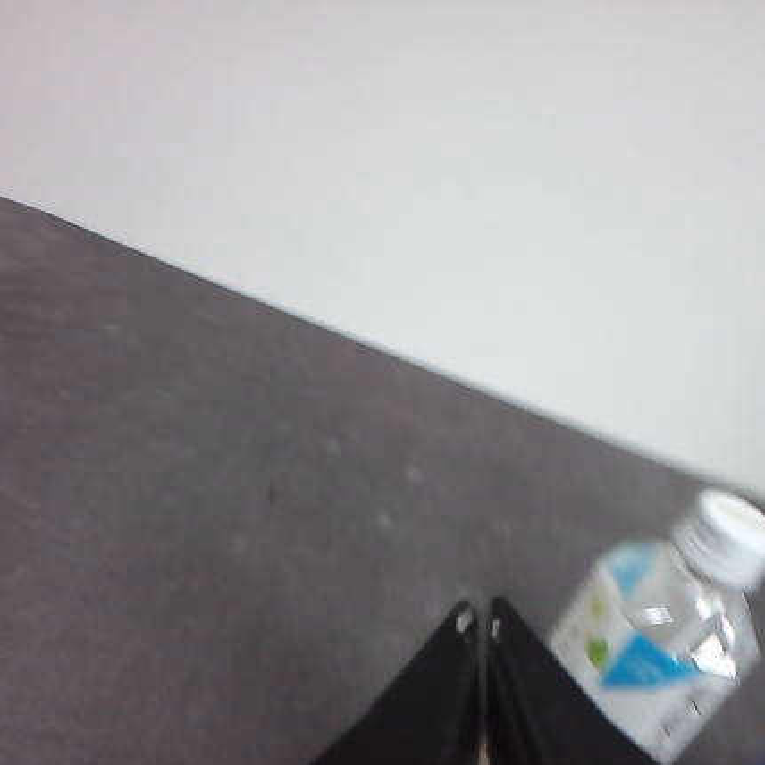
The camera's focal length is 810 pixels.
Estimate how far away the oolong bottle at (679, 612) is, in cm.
26.9
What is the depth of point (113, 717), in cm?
34.6
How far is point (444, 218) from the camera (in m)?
0.672
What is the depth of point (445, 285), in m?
0.702
